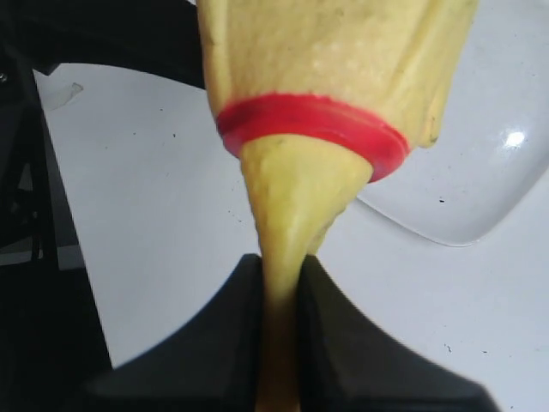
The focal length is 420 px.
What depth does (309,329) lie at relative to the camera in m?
0.081

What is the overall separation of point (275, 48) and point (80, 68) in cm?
32.4

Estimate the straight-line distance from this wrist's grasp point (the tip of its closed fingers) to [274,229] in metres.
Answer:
0.029

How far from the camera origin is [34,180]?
0.360 metres

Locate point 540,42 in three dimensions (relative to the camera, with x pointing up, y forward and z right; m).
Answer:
(0.123, 0.358, 0.225)

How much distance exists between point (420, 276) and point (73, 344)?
10.91 inches

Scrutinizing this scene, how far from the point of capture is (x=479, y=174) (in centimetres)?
33.8

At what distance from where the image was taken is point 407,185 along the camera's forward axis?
13.36 inches

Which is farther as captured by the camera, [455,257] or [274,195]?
[455,257]

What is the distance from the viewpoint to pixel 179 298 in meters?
0.328

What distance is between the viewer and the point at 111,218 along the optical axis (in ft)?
1.113

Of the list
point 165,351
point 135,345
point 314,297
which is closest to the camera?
point 165,351

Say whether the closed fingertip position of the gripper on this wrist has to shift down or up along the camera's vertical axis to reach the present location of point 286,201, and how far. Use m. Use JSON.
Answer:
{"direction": "up", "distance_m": 0.031}

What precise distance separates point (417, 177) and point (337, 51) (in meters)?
0.266

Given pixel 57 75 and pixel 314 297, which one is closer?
pixel 314 297

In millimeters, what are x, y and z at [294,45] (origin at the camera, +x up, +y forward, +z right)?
(33, 97, 5)

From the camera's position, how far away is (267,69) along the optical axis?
3.91 inches

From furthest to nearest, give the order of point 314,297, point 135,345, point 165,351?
point 135,345 > point 314,297 > point 165,351

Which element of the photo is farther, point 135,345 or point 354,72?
point 135,345

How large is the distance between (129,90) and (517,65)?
0.327 m

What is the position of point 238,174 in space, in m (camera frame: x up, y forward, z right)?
(0.011, 0.345, -0.028)

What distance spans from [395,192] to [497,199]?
3.05 inches

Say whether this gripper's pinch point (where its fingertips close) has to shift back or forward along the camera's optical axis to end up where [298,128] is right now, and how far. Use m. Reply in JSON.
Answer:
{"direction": "back", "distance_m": 0.021}

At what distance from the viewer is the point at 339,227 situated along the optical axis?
33.7 centimetres

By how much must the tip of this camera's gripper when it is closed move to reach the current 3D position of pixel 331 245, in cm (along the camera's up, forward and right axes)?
(-1.2, 21.4, 4.4)

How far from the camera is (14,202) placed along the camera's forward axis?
1.142ft

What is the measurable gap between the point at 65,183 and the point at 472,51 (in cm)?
35.6
